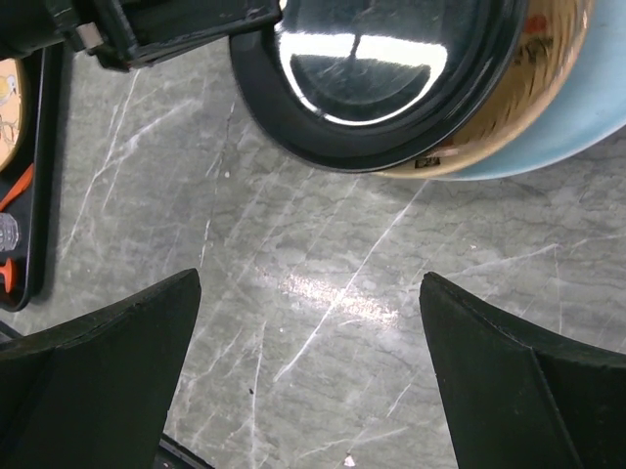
How far into the scene is the spot at pixel 416,60, counting from the camera (centimeters)? Leave out the unit.
18.6
What depth would a depth sensor at the camera report for the spot at pixel 460,108 (centimeters)? Leave out the unit.
17.3
Between the spot at pixel 120,169 and the spot at pixel 191,307, which is further from where the shot was taken?
spot at pixel 120,169
